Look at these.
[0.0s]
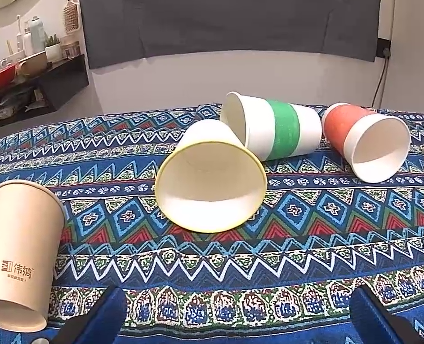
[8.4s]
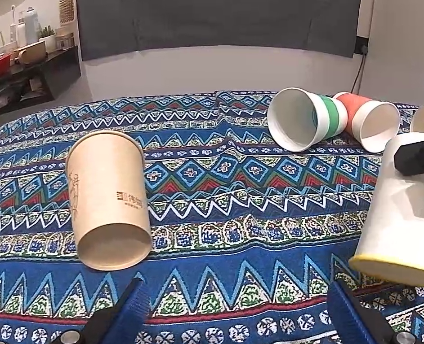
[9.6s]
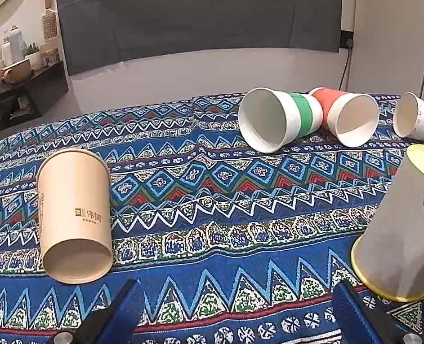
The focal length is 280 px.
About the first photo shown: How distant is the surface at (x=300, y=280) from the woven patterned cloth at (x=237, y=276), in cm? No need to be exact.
4 cm
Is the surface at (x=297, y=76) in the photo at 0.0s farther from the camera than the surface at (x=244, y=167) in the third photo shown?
yes
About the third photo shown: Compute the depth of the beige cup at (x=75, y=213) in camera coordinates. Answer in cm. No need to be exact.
16 cm
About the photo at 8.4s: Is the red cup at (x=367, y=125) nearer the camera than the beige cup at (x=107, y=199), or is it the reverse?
the beige cup
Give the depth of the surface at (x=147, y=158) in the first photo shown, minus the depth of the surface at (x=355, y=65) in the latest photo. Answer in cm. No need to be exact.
-78 cm
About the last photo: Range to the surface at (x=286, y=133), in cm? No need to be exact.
28 cm
